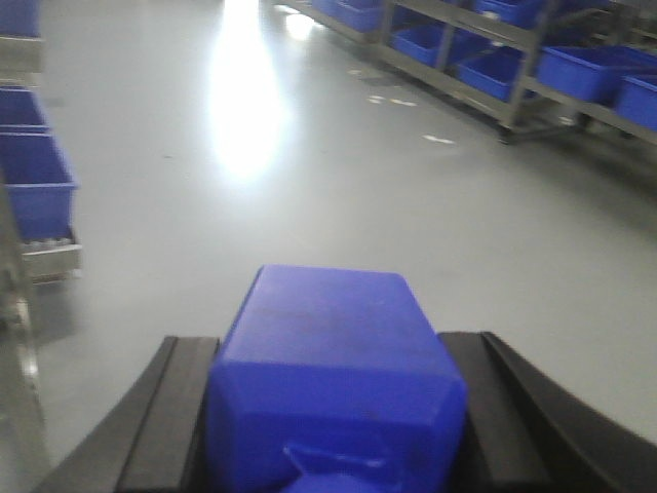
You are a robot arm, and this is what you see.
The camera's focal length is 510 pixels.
Q: What margin of depth does point (365, 196) have over point (59, 287), in m? Format: JSON
A: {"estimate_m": 0.65}
Q: What margin of depth does point (516, 270) have over point (108, 359), in m? Format: JSON
A: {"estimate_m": 0.54}
Q: Along the camera's viewing axis, how much farther is point (442, 138) than point (523, 273), in m? Format: JSON
A: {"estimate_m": 0.79}
Q: Give an estimate of the distance between point (59, 287) and point (516, 270). (in m) Format: JSON
A: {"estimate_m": 1.53}
Q: In this picture, how far from the camera is point (393, 143), in m? Format: JSON
A: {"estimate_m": 2.49}
Q: Could you tell me how far apart point (108, 359) and point (393, 143) really are, in m? Format: JSON
A: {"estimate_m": 1.66}
